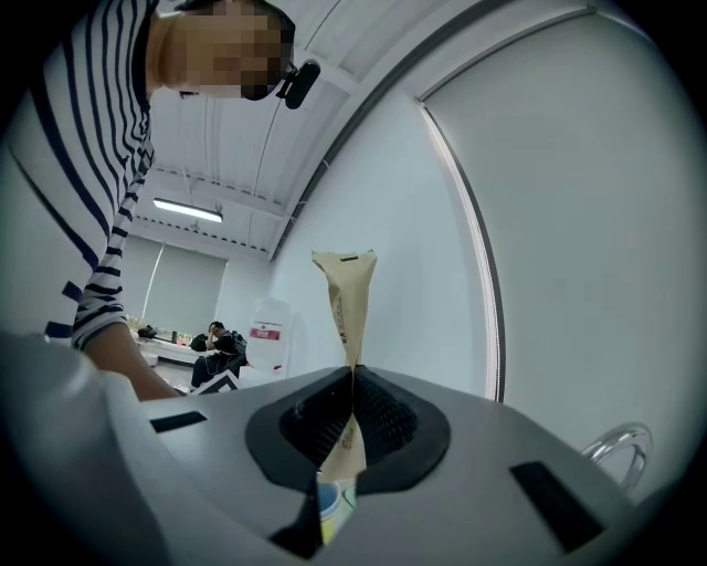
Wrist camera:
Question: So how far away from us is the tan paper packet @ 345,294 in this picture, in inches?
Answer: Roughly 4.3 in from the viewpoint.

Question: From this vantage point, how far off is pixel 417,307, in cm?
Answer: I'd estimate 34.8 cm.

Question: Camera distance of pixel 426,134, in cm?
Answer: Roughly 42.8 cm from the viewpoint.

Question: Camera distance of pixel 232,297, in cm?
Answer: That's 302.7 cm.

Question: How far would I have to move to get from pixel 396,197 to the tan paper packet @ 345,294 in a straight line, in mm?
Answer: It comes to 497 mm.

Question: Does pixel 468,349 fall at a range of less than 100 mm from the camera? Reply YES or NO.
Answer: NO.

